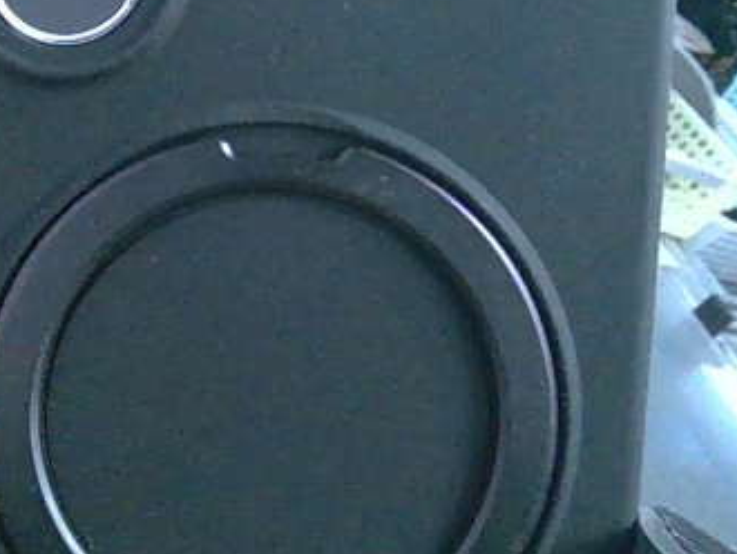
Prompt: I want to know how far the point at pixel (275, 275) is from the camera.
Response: The camera depth at the point at pixel (275, 275) is 0.083 meters.

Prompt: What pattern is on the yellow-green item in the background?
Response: Rows of small dark dots

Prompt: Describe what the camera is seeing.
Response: A dark, flat surface, which looks like the back of a phone case, fills most of the view, with a large ring set into it and part of a smaller shiny-rimmed circle at the top left. Along the right side there is a blurry background of mixed pale and dark items. The picture is grainy and a bit soft.

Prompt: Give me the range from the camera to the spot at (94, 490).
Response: Seen from the camera, the spot at (94, 490) lies at a depth of 0.082 meters.

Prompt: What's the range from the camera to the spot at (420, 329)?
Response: The camera depth at the spot at (420, 329) is 0.085 meters.

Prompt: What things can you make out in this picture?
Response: A dark case-like object with a large ring, part of a shiny-rimmed circle, a yellow-green dotted item, and some blurry pale and dark things in the background.

